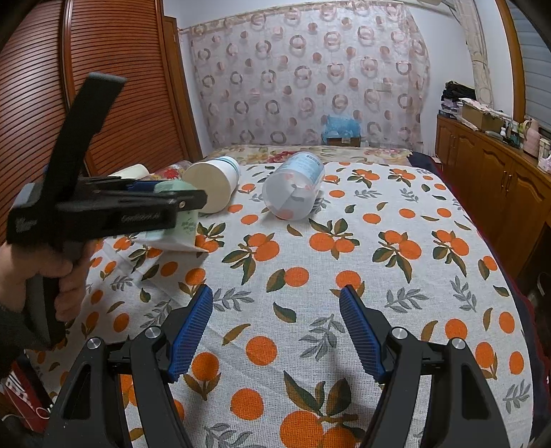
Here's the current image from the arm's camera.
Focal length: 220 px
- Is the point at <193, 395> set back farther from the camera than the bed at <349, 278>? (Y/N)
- N
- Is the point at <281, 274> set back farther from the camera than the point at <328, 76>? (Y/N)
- N
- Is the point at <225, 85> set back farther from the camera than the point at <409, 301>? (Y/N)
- Y
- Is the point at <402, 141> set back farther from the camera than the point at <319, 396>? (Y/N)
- Y
